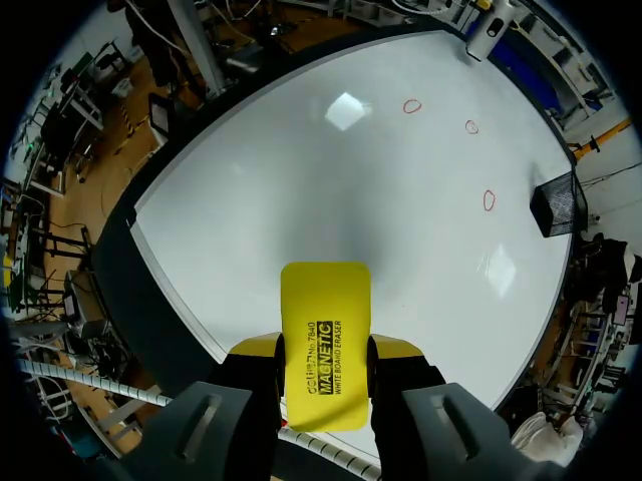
**Which object, the spot at pixel column 403, row 102 or the flat block at column 323, row 341, has more distance to the camera?
[a] the flat block at column 323, row 341
[b] the spot at pixel column 403, row 102**
b

**the depth at the spot at pixel column 324, row 385?
[a] 4.1 cm
[b] 8.5 cm**
b

**Estimate the distance between the camera and the spot at pixel column 302, row 100.
[a] 21.7 cm
[b] 11.6 cm**
a

**From the camera, how far is the spot at pixel column 397, row 223?
[a] 14.4 cm
[b] 20.2 cm**
b

**What's the camera depth reading for the spot at pixel column 292, row 75?
[a] 22.4 cm
[b] 76.8 cm
[c] 33.8 cm
[d] 50.9 cm**
a

**Which is closest to the camera between the spot at pixel column 238, row 340 and the spot at pixel column 317, row 411?
[a] the spot at pixel column 238, row 340
[b] the spot at pixel column 317, row 411**
b

